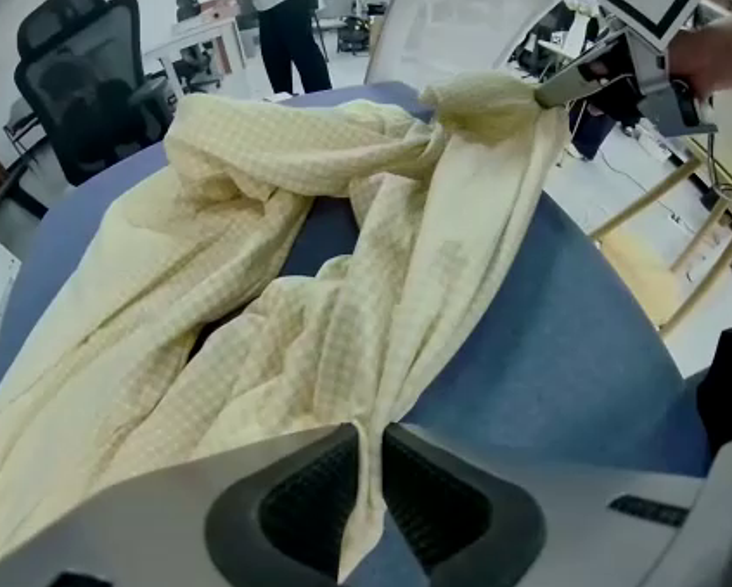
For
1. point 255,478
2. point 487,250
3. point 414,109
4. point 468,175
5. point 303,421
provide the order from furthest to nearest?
point 414,109 > point 468,175 > point 487,250 > point 303,421 > point 255,478

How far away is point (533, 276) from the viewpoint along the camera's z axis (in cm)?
16.2

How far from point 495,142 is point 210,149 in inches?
8.84

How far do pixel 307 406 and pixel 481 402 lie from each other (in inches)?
3.54

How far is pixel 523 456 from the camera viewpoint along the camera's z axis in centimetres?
11.8

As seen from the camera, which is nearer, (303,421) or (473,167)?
(303,421)

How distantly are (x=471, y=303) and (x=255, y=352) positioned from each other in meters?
0.116

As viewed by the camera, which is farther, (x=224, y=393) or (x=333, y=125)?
(x=333, y=125)

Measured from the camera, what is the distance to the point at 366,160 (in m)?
0.171

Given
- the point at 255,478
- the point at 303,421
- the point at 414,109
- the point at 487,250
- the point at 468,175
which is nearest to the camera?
the point at 255,478

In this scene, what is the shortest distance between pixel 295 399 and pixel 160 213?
19.0cm

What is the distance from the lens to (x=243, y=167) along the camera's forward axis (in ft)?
0.505

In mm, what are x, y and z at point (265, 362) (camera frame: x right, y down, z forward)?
(-51, 36, 127)

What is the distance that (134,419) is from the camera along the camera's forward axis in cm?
10.5

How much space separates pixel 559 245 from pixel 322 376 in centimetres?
19.6

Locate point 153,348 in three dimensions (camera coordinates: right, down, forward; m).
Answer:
(-0.117, 0.030, 0.118)

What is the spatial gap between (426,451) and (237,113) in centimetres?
22.4

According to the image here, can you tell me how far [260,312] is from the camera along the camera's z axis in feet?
0.455

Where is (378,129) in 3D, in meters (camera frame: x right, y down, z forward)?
(0.011, -0.143, 0.205)

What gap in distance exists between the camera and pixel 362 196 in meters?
0.170

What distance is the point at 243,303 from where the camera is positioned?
0.150m

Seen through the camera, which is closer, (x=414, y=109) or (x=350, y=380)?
(x=350, y=380)

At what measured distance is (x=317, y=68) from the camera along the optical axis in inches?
49.37
